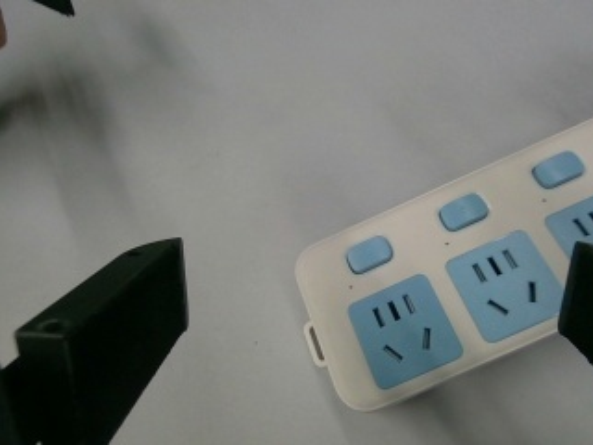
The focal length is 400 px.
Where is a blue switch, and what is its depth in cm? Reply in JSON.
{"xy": [558, 169], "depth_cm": 16.1}
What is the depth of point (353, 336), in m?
0.156
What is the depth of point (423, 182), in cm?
20.6
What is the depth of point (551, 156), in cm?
16.4
